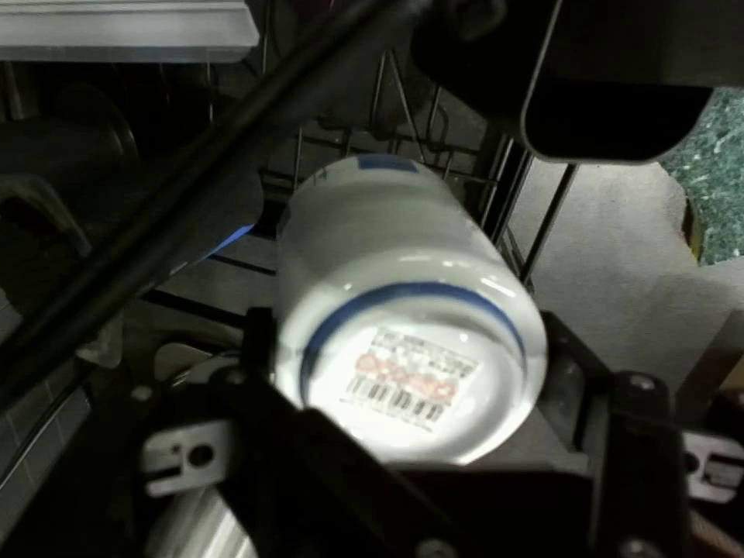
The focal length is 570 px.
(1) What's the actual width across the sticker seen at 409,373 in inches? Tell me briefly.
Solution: Edge to edge, the sticker seen at 409,373 spans 1.1 inches.
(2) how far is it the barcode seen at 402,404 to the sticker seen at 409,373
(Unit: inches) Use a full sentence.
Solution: The direct distance between the barcode seen at 402,404 and the sticker seen at 409,373 works out to 0.4 inches.
